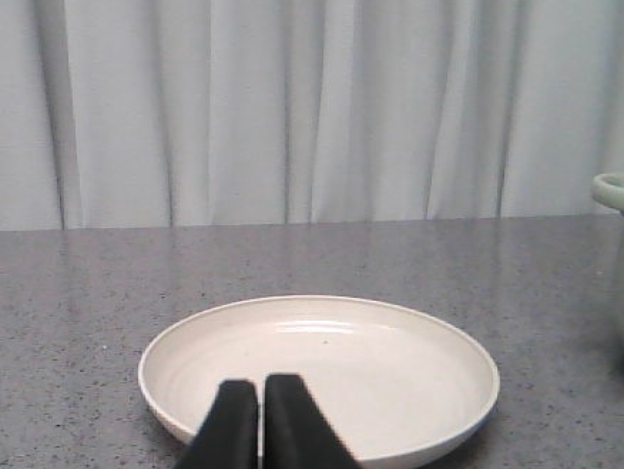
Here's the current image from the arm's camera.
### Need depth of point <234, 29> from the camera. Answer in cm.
roughly 72.3 cm

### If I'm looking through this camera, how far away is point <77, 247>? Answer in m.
roughly 0.701 m

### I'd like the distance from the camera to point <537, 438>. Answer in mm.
roughly 380 mm

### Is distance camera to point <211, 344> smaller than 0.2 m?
no

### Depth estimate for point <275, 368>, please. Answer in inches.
roughly 17.0 in

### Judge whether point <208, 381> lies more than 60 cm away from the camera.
no

